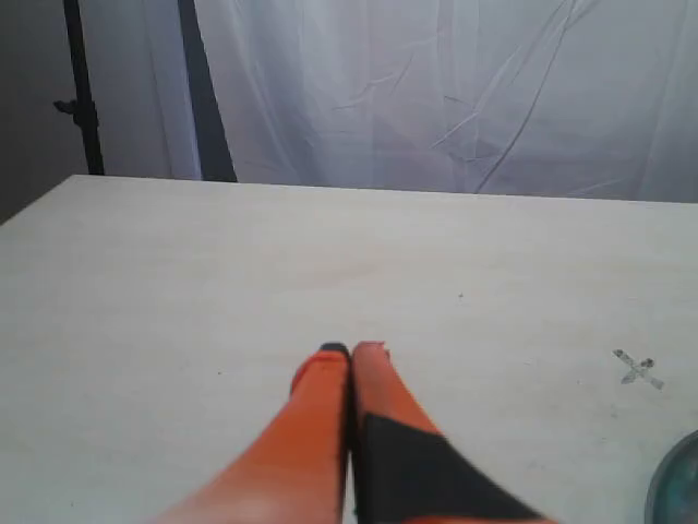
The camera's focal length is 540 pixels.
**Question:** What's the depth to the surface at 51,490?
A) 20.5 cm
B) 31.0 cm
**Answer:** B

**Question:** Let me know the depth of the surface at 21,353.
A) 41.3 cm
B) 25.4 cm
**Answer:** A

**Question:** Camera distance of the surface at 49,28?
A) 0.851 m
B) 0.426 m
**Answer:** A

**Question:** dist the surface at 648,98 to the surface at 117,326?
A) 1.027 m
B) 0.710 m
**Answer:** B

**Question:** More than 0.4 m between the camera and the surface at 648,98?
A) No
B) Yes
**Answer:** B

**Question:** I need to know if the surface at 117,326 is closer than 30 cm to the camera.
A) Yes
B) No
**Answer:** B

